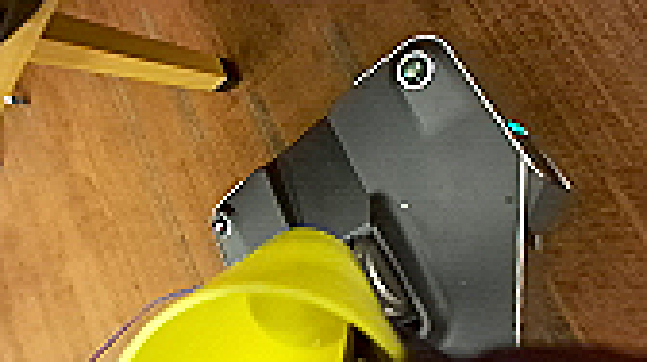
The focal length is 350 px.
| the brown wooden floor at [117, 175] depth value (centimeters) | 153.6 |
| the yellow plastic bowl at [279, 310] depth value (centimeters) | 14.5 |
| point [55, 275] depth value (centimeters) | 202.7 |
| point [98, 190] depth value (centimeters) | 164.3 |
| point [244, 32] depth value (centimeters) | 105.5 |
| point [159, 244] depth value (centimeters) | 143.2 |
